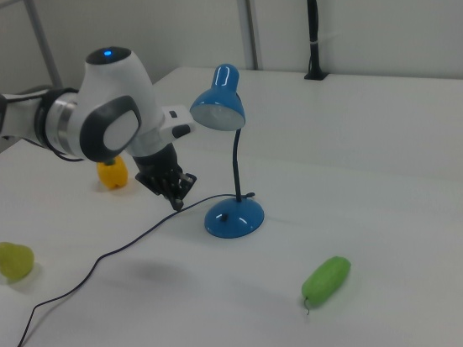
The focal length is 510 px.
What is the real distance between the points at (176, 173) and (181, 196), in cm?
6.0
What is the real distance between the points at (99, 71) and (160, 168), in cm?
21.4
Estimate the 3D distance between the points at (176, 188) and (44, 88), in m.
0.31
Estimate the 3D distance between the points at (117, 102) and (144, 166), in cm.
16.8
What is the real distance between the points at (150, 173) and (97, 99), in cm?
20.0
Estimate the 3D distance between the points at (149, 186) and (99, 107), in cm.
27.6
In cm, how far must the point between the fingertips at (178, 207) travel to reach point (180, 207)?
1.5
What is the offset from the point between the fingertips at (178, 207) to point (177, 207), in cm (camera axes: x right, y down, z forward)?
0.1, -0.1, -1.6
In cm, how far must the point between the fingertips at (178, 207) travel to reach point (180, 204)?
2.4
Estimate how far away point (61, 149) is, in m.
0.78
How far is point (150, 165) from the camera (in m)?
0.89
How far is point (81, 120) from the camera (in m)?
0.73
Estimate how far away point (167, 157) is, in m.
0.90
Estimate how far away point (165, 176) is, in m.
0.94
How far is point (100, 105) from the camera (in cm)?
74.3
